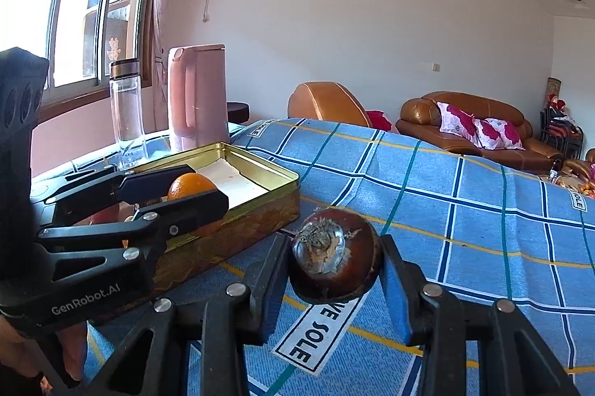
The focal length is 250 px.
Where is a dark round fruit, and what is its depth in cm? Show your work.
Pixel: (336, 250)
Edge pixels: (292, 256), (381, 256)
Span in pixels = 381 − 292 = 89 px
Real span ≈ 3.8 cm
Distance = focal length × real span ÷ span in pixels = 250 × 3.8 ÷ 89 = 10.7 cm
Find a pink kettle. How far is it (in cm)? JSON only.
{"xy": [196, 69], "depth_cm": 38.5}
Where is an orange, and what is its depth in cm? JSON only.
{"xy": [187, 185], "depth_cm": 13.5}
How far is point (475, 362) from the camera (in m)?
0.127
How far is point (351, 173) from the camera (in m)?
0.395
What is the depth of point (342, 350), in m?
0.148
